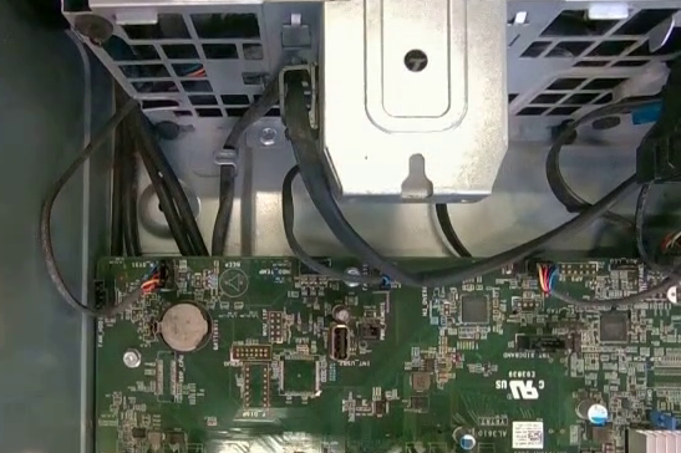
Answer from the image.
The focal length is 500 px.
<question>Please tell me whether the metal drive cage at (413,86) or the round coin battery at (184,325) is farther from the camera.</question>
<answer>The round coin battery</answer>
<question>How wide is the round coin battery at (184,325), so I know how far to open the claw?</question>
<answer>0.022 metres</answer>
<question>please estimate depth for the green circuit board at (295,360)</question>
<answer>0.211 metres</answer>
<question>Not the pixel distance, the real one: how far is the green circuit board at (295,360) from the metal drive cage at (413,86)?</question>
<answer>0.120 metres</answer>
